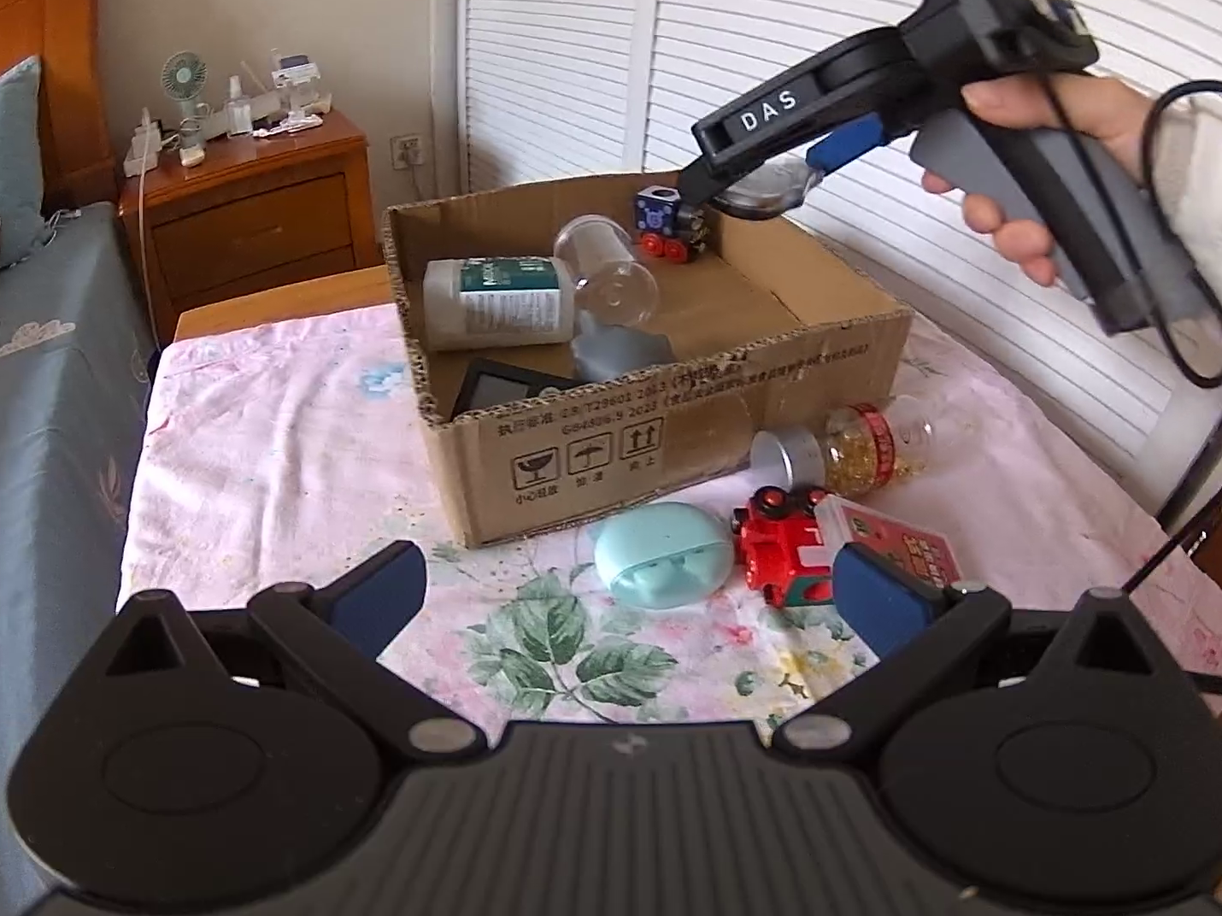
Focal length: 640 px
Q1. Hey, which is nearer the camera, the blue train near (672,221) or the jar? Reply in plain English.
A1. When the blue train near (672,221) and the jar are compared by distance to the camera, the closer is the jar.

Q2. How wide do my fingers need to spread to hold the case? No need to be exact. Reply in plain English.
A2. For the case, the width is 61 millimeters.

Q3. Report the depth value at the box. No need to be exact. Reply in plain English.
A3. The distance from the camera to the box is 291 millimeters.

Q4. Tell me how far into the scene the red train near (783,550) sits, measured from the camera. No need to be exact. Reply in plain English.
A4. The camera is separated from the red train near (783,550) by 261 millimeters.

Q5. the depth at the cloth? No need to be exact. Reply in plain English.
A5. The cloth is at a depth of 337 millimeters.

